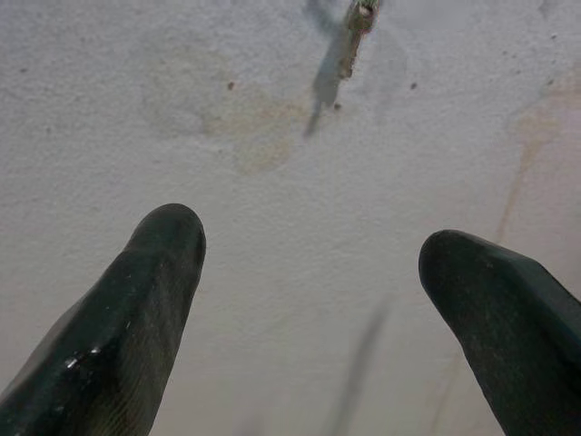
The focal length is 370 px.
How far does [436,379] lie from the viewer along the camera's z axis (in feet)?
1.44

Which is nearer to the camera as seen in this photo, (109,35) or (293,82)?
(109,35)

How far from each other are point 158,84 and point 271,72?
2.29 inches

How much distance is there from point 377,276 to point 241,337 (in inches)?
4.75

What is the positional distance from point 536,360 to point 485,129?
0.761 ft

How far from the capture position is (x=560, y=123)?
274 mm

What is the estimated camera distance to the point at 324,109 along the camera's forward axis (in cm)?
21.6

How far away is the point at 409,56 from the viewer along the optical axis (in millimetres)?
211

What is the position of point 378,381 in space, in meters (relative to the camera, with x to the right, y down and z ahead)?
(0.094, 0.186, 0.401)

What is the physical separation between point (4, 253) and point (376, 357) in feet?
1.05

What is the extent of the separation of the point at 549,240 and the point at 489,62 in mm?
203

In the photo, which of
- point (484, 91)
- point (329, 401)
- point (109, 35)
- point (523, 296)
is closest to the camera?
point (523, 296)

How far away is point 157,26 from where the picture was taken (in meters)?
0.17

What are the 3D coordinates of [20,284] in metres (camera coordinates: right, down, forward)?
(-0.160, 0.043, 0.216)

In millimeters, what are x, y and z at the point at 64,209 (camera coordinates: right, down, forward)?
(-124, -2, 200)

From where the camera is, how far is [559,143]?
0.28 m

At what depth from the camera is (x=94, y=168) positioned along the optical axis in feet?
0.64

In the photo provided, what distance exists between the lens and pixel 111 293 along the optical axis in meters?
0.06

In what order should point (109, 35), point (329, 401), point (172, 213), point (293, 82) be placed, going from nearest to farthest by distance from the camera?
point (172, 213)
point (109, 35)
point (293, 82)
point (329, 401)

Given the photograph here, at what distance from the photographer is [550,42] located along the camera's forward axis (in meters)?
0.23

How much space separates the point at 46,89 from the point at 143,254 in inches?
5.59

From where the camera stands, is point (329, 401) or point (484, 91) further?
point (329, 401)

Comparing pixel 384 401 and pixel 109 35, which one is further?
pixel 384 401
